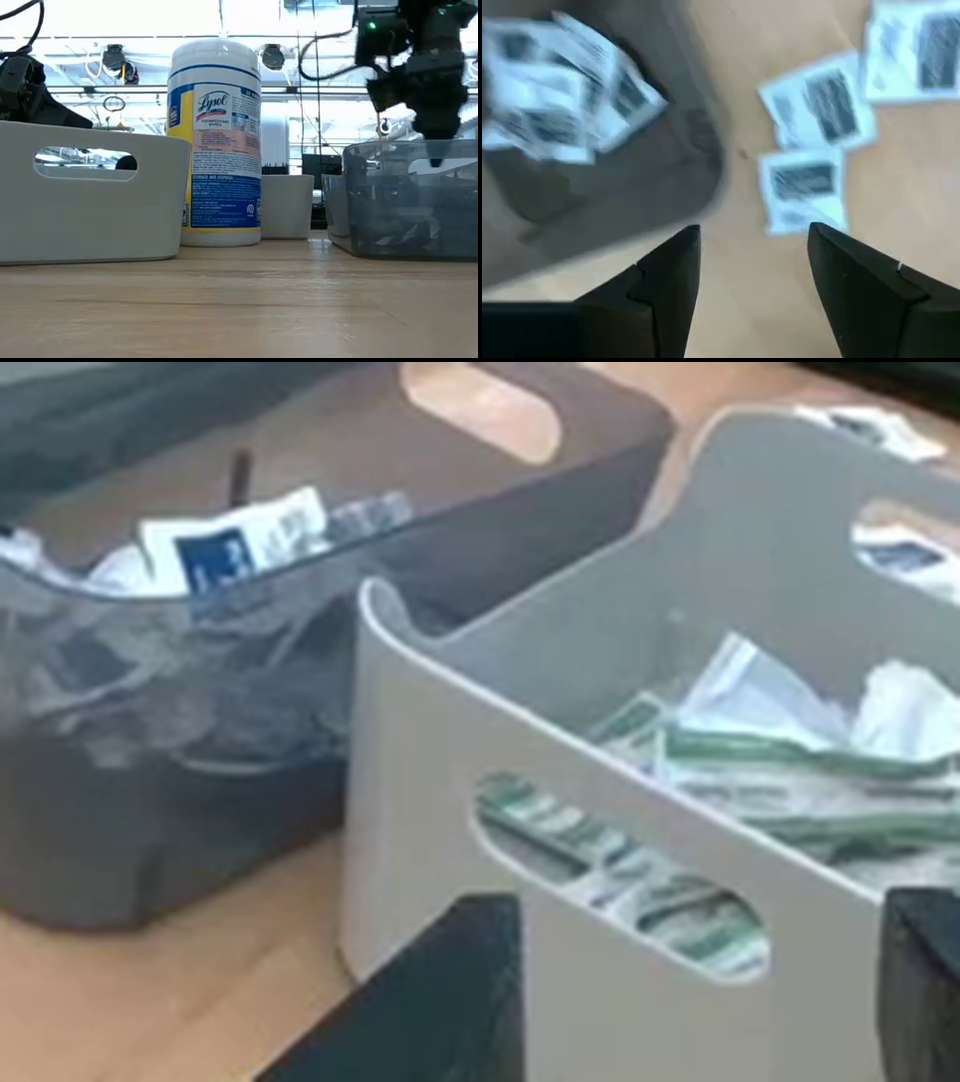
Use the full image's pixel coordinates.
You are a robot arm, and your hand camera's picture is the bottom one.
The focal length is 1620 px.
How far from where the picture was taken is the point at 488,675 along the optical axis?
1.136ft

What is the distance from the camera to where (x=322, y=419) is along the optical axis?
0.456 meters

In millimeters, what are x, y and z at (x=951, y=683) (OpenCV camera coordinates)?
(122, -10, 412)

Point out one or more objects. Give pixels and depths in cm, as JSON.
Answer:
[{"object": "matte grey tray", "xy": [758, 859], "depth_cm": 25.5}]

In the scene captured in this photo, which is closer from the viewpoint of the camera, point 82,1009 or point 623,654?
point 82,1009

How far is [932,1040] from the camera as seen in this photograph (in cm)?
9.4

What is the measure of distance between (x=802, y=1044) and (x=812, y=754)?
107 millimetres

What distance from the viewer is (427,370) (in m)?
0.460

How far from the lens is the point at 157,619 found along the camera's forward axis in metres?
0.283

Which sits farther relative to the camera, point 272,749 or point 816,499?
point 816,499

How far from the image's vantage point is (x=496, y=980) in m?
0.092

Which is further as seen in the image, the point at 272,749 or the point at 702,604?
the point at 702,604

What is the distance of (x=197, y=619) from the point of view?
28.8 cm

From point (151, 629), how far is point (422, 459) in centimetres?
18.9

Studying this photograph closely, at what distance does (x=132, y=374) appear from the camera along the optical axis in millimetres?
406

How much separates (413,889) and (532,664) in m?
0.074

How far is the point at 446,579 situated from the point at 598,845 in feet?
0.256

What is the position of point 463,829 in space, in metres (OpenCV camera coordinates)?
(-0.003, 0.019, 0.288)
